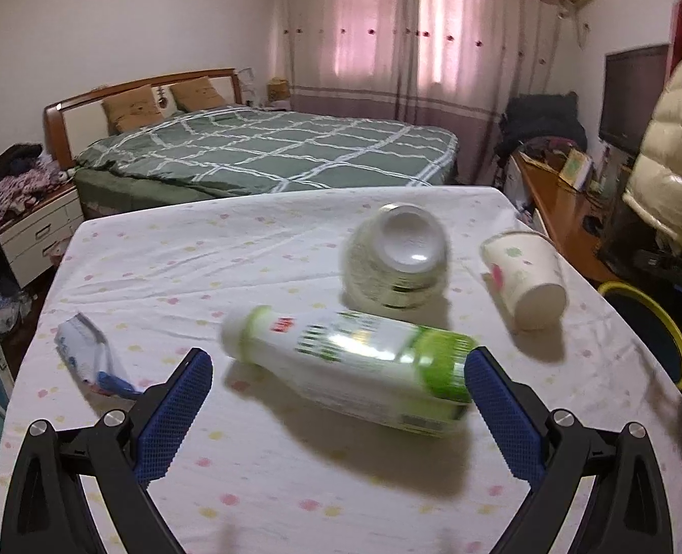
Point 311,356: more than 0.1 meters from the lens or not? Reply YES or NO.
YES

